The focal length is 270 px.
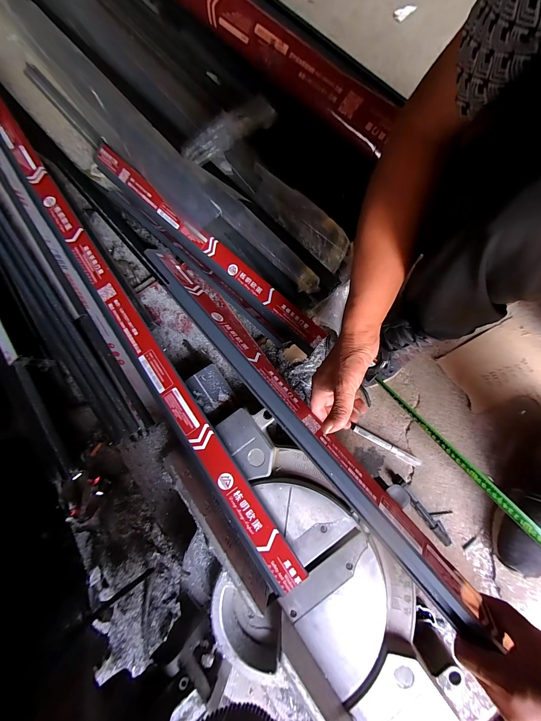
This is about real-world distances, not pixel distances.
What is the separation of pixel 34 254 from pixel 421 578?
836 millimetres

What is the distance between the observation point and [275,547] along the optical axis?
14.48 inches

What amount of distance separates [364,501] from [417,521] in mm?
203

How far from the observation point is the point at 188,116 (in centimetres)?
64.2

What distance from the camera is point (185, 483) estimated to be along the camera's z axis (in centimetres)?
35.3

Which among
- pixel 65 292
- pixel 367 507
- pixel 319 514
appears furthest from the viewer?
pixel 65 292

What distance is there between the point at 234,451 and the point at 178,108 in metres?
0.803

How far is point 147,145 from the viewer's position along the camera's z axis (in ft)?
1.742

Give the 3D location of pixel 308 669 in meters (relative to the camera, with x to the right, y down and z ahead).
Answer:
(0.047, 0.381, 0.332)

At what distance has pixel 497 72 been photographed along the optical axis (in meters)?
0.159

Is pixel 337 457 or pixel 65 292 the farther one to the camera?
pixel 65 292

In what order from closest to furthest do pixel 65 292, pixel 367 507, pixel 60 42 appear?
pixel 367 507 → pixel 65 292 → pixel 60 42

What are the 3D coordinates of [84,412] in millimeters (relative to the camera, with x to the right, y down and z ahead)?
(-373, 105, 541)

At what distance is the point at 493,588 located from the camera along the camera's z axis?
435 mm

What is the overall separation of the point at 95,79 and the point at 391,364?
868 millimetres

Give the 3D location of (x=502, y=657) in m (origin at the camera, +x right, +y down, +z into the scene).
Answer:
(0.239, 0.306, 0.279)

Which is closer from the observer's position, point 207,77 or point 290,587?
point 290,587

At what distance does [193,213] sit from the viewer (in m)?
0.536

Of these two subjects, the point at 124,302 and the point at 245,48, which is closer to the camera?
the point at 124,302

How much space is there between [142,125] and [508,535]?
996mm

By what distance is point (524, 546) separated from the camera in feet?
1.367

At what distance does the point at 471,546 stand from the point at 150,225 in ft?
2.846

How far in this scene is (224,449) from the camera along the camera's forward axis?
0.402 metres
